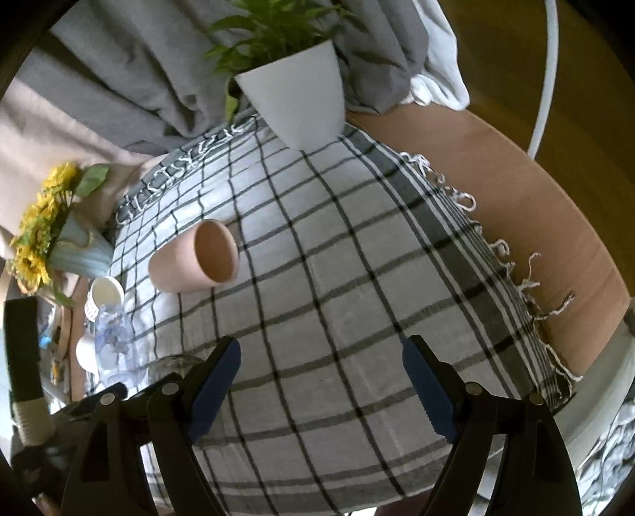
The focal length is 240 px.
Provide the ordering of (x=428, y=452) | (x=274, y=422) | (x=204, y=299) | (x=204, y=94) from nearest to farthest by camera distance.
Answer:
(x=428, y=452)
(x=274, y=422)
(x=204, y=299)
(x=204, y=94)

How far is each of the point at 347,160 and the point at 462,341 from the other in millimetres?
257

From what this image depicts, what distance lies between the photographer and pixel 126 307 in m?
0.33

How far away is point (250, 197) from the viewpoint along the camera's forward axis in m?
0.33

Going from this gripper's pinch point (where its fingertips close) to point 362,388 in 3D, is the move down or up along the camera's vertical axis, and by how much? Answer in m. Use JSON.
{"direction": "down", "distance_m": 0.058}

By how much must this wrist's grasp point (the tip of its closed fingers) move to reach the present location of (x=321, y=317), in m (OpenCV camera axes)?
(-0.001, 0.004, 0.092)

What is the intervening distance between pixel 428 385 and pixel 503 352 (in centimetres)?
13.8

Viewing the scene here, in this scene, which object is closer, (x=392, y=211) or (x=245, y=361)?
(x=245, y=361)

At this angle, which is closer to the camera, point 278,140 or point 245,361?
point 245,361

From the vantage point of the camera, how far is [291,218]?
285mm

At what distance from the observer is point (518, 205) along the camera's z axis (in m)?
0.21

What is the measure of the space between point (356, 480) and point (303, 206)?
11.56 inches

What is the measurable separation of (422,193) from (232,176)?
300 mm

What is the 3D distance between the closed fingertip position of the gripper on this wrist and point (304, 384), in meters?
0.09

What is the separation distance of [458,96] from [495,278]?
336 mm

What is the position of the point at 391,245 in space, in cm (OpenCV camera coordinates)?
(6.9, -2.7, 23.1)

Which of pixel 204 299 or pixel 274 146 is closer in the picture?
pixel 204 299

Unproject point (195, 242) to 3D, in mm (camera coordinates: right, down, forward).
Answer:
(-124, -31, 218)

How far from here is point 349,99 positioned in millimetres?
355

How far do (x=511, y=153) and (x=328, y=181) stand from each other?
27.7cm

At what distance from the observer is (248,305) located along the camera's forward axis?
25.1 cm

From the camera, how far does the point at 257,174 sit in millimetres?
349

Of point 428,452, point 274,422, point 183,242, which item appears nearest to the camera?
point 428,452

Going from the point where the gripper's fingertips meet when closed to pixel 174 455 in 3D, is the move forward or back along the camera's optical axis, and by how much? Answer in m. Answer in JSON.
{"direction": "back", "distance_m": 0.087}

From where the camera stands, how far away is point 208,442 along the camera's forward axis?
194 millimetres

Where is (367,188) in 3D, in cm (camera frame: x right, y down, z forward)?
(5.5, -9.9, 27.1)

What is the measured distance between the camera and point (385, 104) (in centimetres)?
32.6
